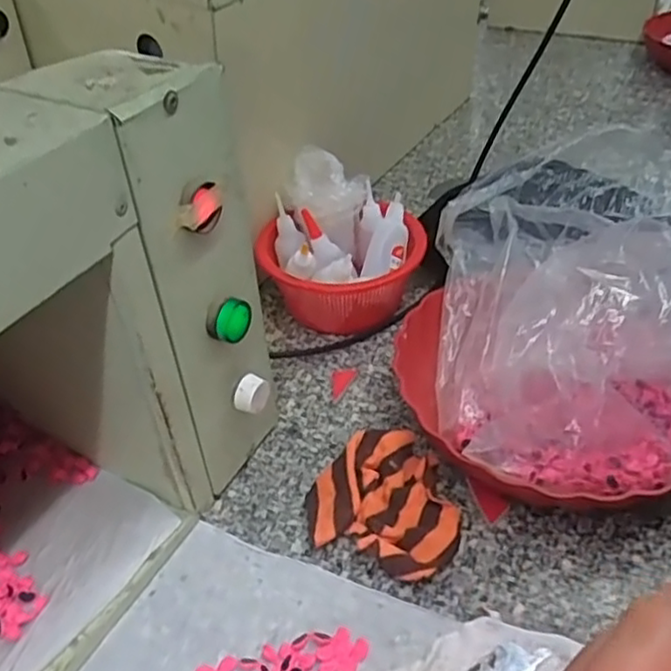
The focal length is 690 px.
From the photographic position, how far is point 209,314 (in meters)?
0.42

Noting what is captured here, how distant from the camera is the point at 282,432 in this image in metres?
0.55

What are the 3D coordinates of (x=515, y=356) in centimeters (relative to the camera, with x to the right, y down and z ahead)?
(12.5, 1.5, 47.9)

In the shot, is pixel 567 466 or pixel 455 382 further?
pixel 455 382

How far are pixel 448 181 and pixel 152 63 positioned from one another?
21.15 inches

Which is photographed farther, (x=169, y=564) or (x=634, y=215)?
(x=634, y=215)

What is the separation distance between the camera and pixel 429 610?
0.43 metres

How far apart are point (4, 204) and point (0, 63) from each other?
38.6 centimetres

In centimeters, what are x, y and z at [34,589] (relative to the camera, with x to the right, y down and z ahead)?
(-18.8, 15.8, 43.0)

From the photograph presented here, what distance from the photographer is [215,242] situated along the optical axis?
0.40m

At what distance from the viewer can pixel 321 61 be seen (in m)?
1.50

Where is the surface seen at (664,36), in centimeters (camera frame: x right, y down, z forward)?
(53.3, -48.5, 111.8)

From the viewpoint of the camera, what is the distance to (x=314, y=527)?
471 millimetres

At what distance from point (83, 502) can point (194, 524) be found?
0.08 metres

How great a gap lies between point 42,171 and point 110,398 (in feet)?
0.60

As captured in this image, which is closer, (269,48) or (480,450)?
(480,450)

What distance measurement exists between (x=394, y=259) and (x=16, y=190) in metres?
0.40

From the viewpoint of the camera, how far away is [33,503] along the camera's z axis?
0.48 metres

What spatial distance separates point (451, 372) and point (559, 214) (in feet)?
0.53

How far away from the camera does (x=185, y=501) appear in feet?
1.54

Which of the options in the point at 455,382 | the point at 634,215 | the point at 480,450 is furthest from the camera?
the point at 634,215

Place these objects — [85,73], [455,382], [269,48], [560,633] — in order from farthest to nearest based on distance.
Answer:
[269,48]
[455,382]
[560,633]
[85,73]

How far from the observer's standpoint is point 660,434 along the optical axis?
0.48 meters
